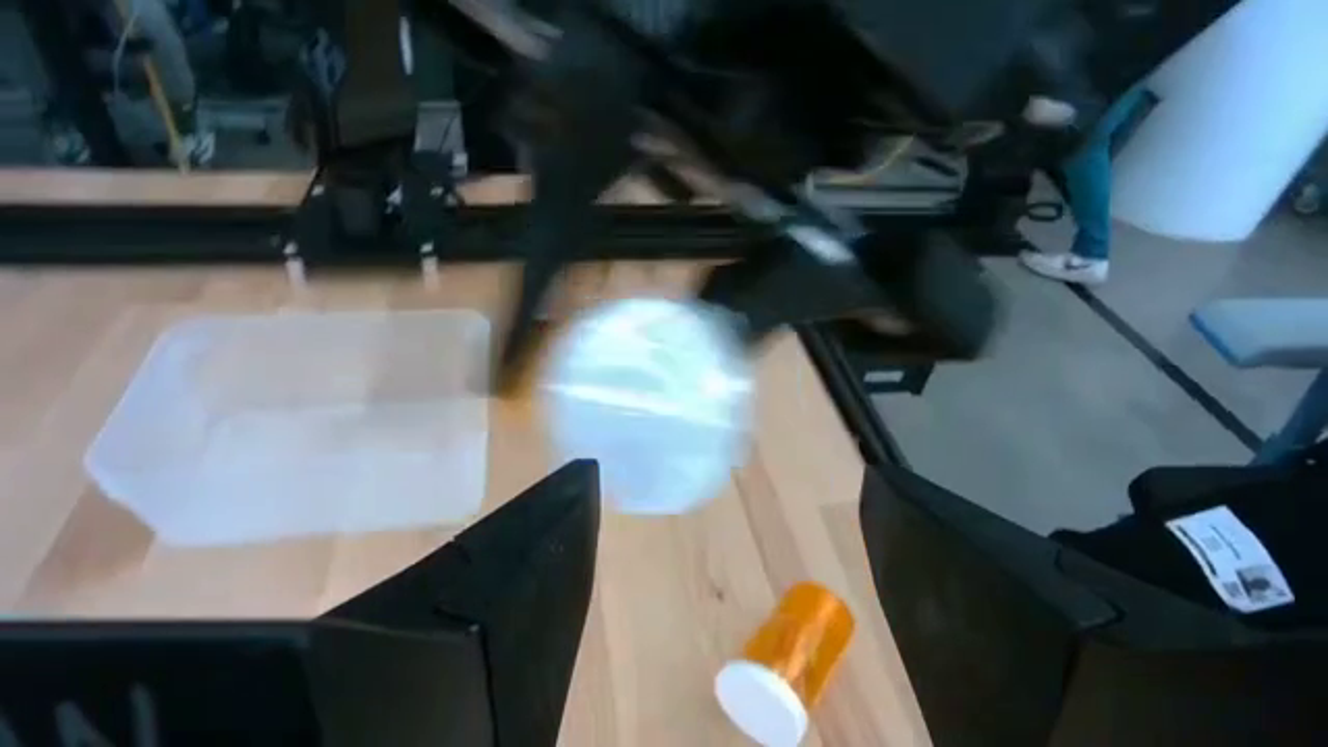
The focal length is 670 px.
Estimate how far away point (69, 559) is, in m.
0.344
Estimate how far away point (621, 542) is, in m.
0.388
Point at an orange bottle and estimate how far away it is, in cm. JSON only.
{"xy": [772, 681], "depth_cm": 28.9}
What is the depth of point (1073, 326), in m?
2.219
